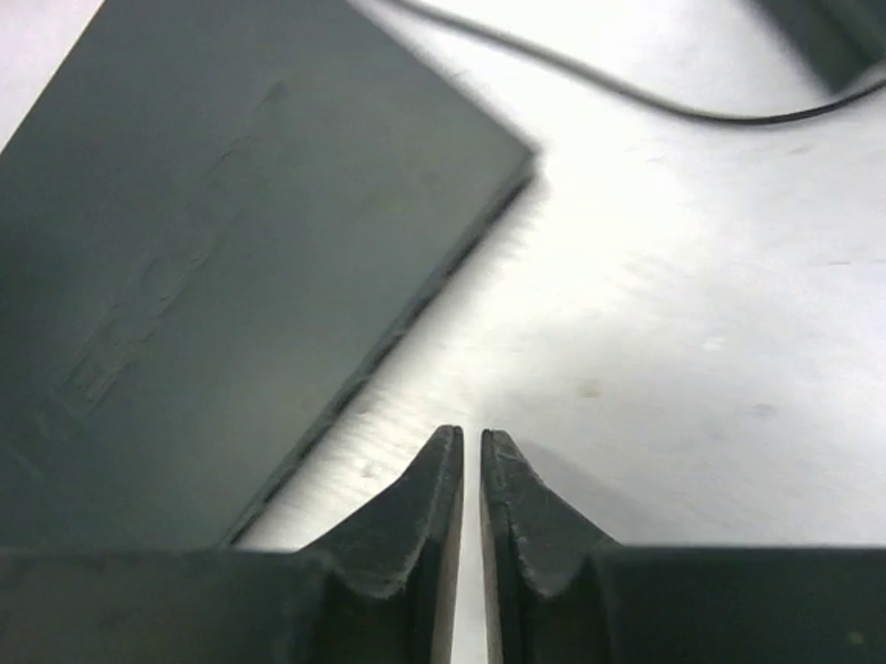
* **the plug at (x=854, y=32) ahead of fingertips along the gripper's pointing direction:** 0.06 metres
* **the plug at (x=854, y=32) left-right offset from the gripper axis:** 0.08 metres to the right
